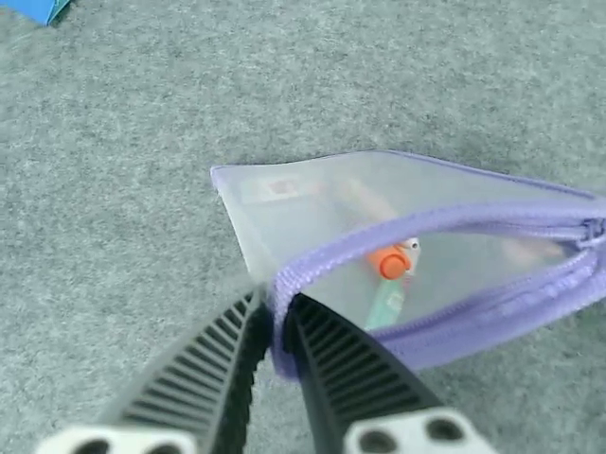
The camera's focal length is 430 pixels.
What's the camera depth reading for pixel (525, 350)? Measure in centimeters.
29.5
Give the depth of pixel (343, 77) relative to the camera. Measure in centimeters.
33.3
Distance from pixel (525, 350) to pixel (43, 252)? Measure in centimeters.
34.2
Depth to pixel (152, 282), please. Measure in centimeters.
29.9
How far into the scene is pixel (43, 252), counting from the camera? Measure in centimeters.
30.2
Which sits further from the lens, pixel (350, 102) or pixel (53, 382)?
pixel (350, 102)
